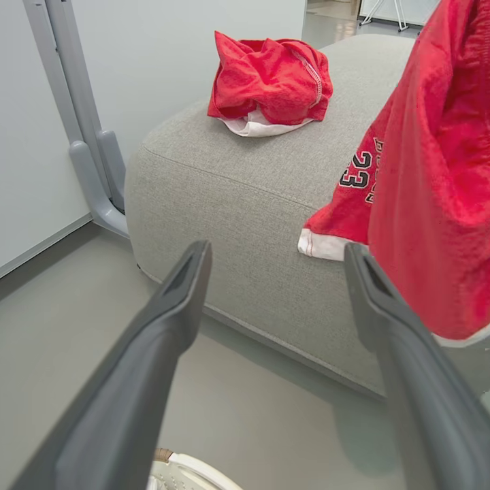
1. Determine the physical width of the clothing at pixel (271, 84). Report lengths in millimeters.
122
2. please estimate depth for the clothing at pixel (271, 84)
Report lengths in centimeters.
40.2
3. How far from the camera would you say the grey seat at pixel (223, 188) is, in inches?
15.6
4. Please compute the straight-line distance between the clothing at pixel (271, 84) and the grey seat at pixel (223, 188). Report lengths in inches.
5.5
